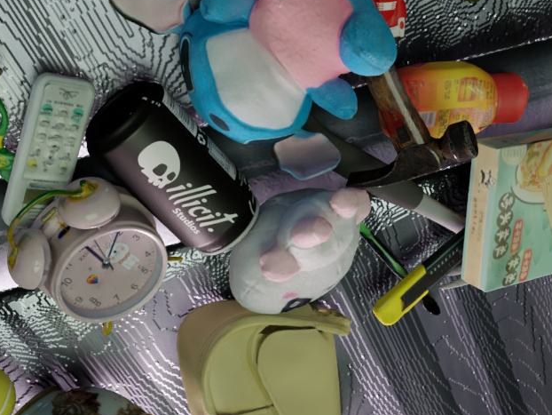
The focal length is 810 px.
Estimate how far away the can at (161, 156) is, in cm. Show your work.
Endpoints: (107, 99), (243, 237)
True size ≈ 16.3 cm
Apparent size = √((243 − 107)² + (237 − 99)²) = 194 px
Distance from the camera = focal length × true size / apparent size = 810 × 16.3 / 194 = 68.1 cm
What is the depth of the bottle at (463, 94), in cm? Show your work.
Endpoints: (380, 110), (525, 110)
True size ≈ 13.2 cm
Apparent size = 525 − 380 = 145 px
Distance from the camera = focal length × true size / apparent size = 810 × 13.2 / 145 = 73.7 cm
